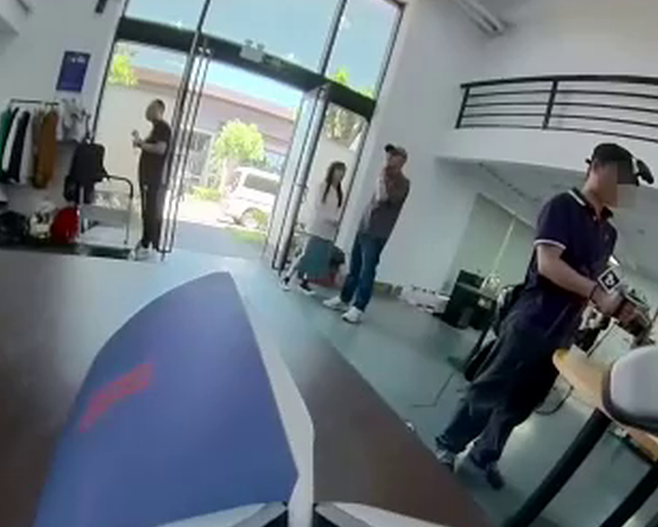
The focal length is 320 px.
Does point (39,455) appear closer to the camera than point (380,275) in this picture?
yes

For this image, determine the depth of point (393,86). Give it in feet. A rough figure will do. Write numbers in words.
fifteen feet

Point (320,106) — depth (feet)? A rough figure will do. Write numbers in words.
twelve feet

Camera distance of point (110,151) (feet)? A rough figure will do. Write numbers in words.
eleven feet

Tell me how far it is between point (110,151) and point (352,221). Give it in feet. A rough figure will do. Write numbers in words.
eleven feet

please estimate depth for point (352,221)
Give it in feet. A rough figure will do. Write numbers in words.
sixteen feet

